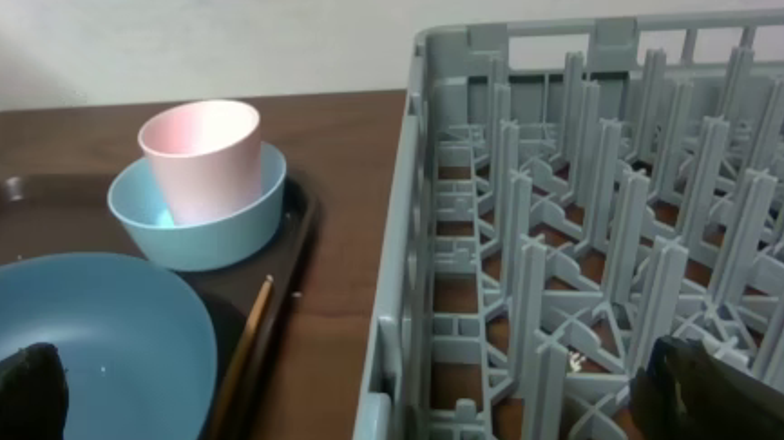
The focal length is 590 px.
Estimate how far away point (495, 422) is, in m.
0.26
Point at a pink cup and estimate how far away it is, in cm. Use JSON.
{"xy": [205, 162], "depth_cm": 34.1}
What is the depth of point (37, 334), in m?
0.32
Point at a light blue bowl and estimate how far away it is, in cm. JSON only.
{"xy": [196, 247], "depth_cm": 36.0}
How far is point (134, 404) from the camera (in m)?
0.29
